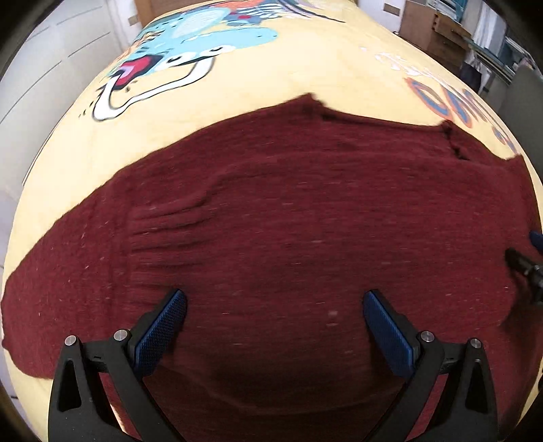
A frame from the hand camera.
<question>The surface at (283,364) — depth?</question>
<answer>approximately 10.1 cm</answer>
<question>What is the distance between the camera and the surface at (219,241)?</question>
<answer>approximately 12.7 cm</answer>
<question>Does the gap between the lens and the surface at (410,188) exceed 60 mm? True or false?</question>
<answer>true</answer>
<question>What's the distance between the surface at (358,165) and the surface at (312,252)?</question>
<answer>approximately 7.2 cm</answer>
